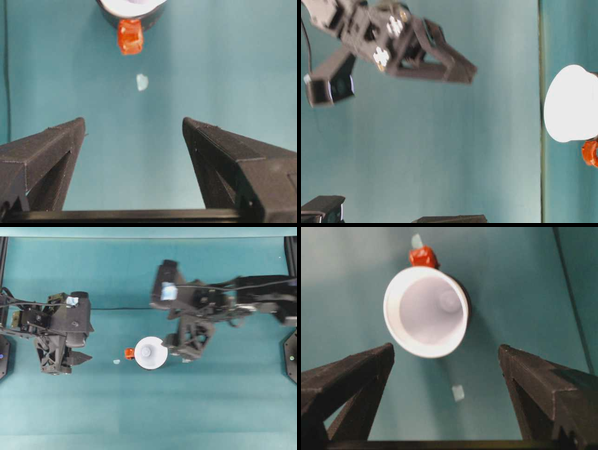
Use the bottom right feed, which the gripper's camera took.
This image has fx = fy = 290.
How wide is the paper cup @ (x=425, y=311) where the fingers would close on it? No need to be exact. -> For the paper cup @ (x=425, y=311), the width is 0.08m.
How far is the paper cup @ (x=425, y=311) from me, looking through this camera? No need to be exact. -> In this image, the depth of the paper cup @ (x=425, y=311) is roughly 0.30m.
